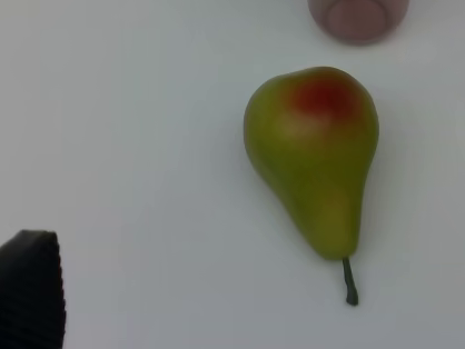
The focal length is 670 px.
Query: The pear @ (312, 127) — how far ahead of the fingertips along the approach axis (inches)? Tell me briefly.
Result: The approach depth from the fingertips to the pear @ (312, 127) is about 7.8 in.
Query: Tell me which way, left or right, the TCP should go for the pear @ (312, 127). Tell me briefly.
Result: From the hand's current position, the pear @ (312, 127) is to the right.
